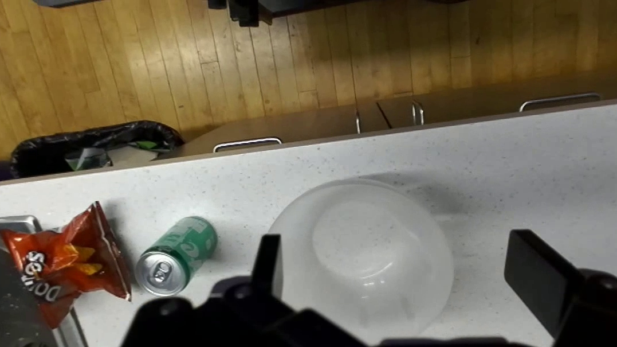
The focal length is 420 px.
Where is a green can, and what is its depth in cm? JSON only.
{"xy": [171, 261], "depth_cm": 43.1}
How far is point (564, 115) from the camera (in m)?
0.44
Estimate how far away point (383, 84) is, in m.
1.22
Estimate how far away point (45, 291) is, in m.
0.47
